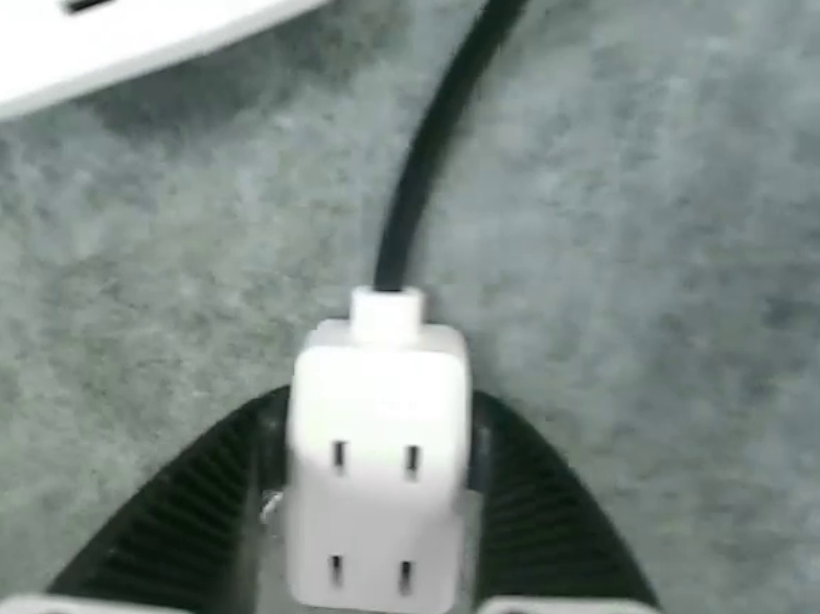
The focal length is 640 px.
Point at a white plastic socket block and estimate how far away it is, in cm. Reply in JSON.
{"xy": [380, 464], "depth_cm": 10.8}
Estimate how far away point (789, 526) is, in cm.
13.4
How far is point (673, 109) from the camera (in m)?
0.099
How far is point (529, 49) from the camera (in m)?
0.096
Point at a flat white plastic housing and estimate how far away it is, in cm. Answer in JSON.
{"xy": [120, 20], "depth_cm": 7.6}
